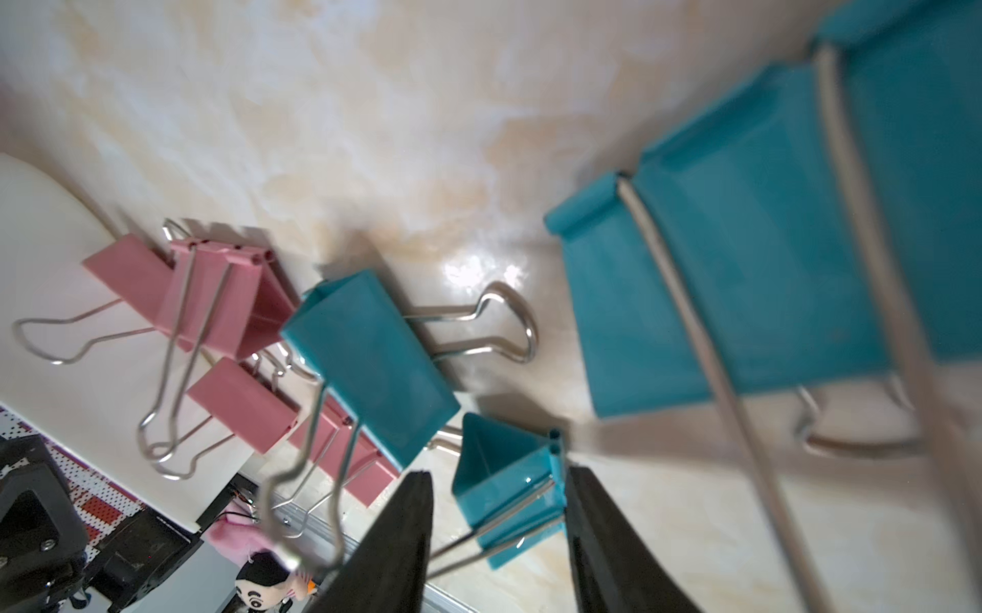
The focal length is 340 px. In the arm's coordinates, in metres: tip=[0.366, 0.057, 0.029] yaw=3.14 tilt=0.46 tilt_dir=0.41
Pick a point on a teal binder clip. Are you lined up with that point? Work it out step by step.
Teal binder clip: pixel (509, 490)
Spot straight below the gripper: (498, 492)
Offset right in the picture ≈ 0.002 m
Offset up in the picture ≈ -0.001 m
Picture right, in the arm's axes = (cos(yaw), sin(yaw)) = (cos(3.14), sin(3.14)) = (-1.000, 0.002)
Picture up, in the arm's axes = (-sin(yaw), cos(yaw)) = (-0.002, -1.000)
Move = offset right · picture right + offset up · picture up = 0.002 · (-1.000, 0.002) + (-0.001) · (-0.002, -1.000) = (-0.002, 0.001) m
Target = tip + move = (0.366, 0.057) + (-0.002, 0.001) = (0.364, 0.058) m
Distance to move = √((-0.002)² + 0.001²) = 0.002 m
Lined up (within 0.02 m)? 0.002 < 0.02, so yes
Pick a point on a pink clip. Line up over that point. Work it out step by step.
Pink clip: pixel (230, 394)
Spot straight below the gripper: (498, 492)
Offset right in the picture ≈ -0.160 m
Offset up in the picture ≈ -0.050 m, after correcting for the viewing angle (in raw pixels, the point is above the landing spot)
Picture right, in the arm's axes = (cos(yaw), sin(yaw)) = (cos(3.14), sin(3.14)) = (-1.000, 0.002)
Picture up, in the arm's axes = (-sin(yaw), cos(yaw)) = (-0.002, -1.000)
Move = offset right · picture right + offset up · picture up = -0.160 · (-1.000, 0.002) + (-0.050) · (-0.002, -1.000) = (0.160, 0.050) m
Target = tip + move = (0.366, 0.057) + (0.160, 0.050) = (0.526, 0.107) m
Distance to move = √(0.160² + 0.050²) = 0.168 m
Already lined up (within 0.02 m)? 0.168 ≥ 0.02, so no
